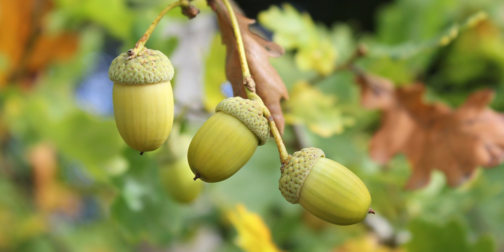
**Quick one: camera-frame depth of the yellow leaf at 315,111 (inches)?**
I'd estimate 10.7 in.

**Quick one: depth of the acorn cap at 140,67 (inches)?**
I'd estimate 6.7 in.

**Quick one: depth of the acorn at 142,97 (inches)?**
I'd estimate 6.7 in.

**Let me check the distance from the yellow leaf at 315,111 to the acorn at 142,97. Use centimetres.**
I'd say 11.7 cm.

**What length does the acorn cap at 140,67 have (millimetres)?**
It's about 18 mm long.

